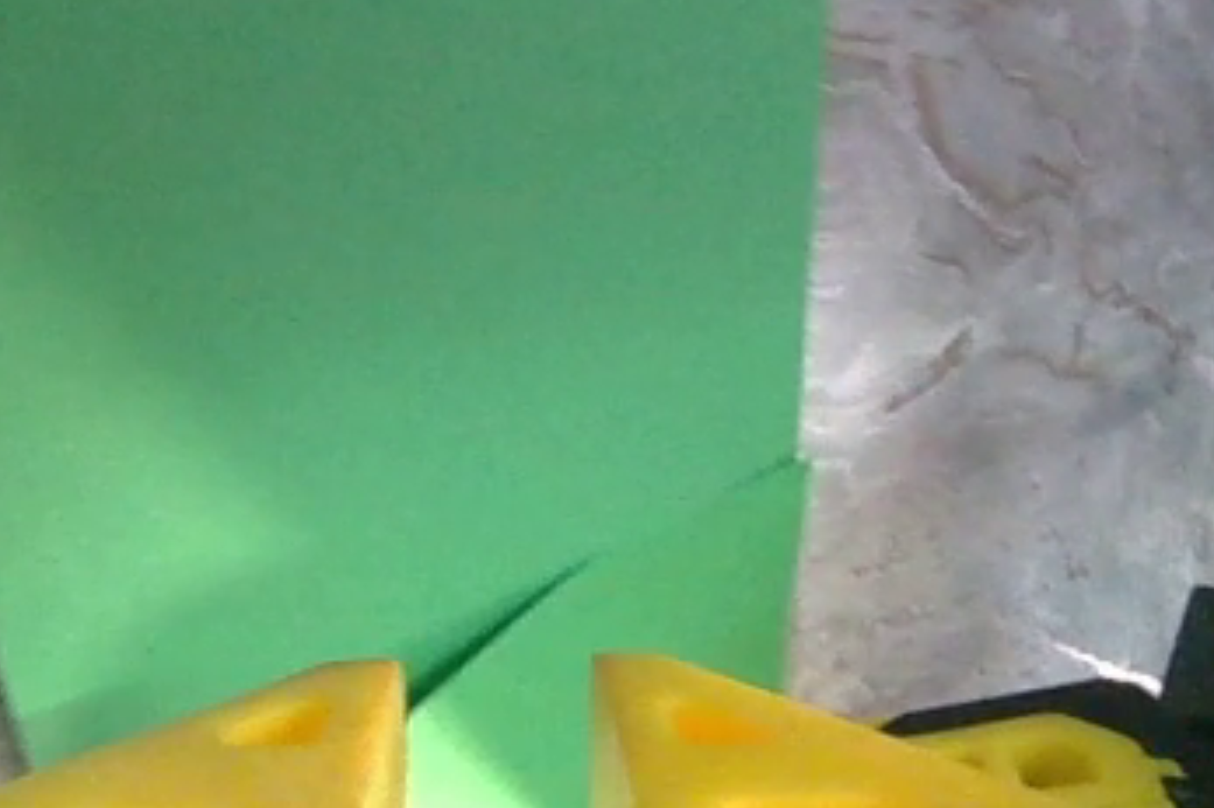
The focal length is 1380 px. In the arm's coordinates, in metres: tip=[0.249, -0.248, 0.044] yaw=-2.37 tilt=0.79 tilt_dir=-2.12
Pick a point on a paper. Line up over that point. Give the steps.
Paper: at (351, 75)
Spot straight below the gripper: (207, 549)
Gap right in the image: about 0.016 m
Gap up in the image: about 0.038 m
Image right, in the arm's axes = (cos(yaw), sin(yaw)) = (cos(-2.37), sin(-2.37)) = (-0.717, -0.697)
Image up, in the arm's axes = (-sin(yaw), cos(yaw)) = (0.697, -0.717)
Move = gap right * image right + gap up * image up = 0.016 * (-0.717, -0.697) + 0.038 * (0.697, -0.717) = (0.015, -0.038) m
Target = tip + move = (0.249, -0.248) + (0.015, -0.038) = (0.264, -0.286) m
Distance to move = sqrt(0.015^2 + (-0.038)^2) = 0.041 m
Lined up before the move (within 0.02 m)? 0.041 >= 0.02, so no
